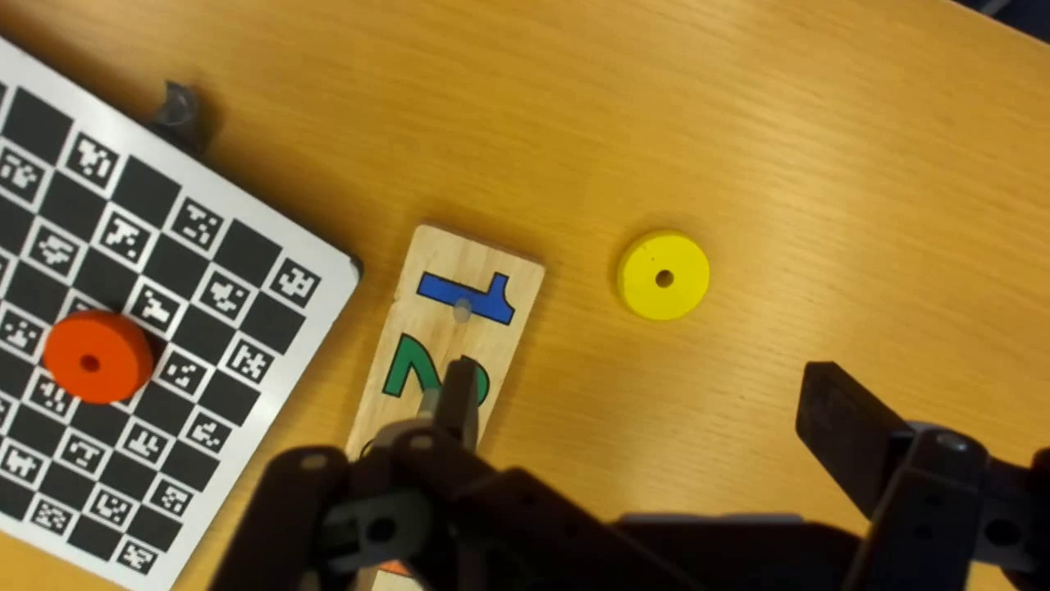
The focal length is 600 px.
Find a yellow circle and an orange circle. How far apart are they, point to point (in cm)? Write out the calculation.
Yellow circle: pixel (664, 276), depth: about 24.8 cm
Orange circle: pixel (99, 357), depth: about 22.9 cm
Difference in the image plane: about 22.2 cm
Depth difference = 24.8 - 22.9 = 1.9 cm
Distance = sqrt(difference in the image plane^2 + depth difference^2) = sqrt(22.2^2 + 1.9^2) = 22.3 cm
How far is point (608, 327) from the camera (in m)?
0.260
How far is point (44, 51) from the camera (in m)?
0.220
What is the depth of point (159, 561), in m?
0.278
